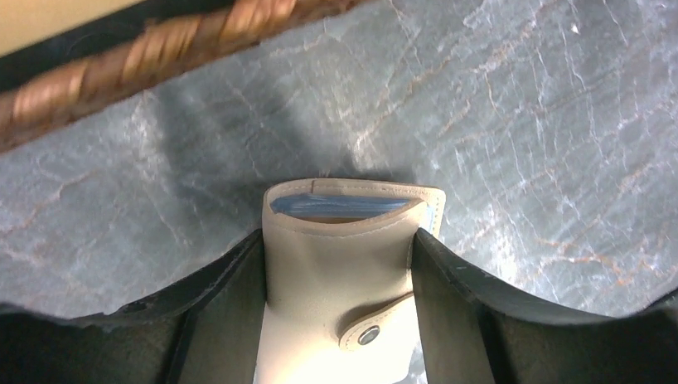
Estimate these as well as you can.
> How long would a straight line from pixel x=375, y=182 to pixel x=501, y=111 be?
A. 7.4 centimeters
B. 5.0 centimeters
A
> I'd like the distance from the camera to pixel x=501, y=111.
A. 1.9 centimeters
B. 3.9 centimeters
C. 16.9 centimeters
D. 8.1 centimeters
C
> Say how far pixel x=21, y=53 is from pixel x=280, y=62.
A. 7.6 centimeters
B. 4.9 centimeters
A
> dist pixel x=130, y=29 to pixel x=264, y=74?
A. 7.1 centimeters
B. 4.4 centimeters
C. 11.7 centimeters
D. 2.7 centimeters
B
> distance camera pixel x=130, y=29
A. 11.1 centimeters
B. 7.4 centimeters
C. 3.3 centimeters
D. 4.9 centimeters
A
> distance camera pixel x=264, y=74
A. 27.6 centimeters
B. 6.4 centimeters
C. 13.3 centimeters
C
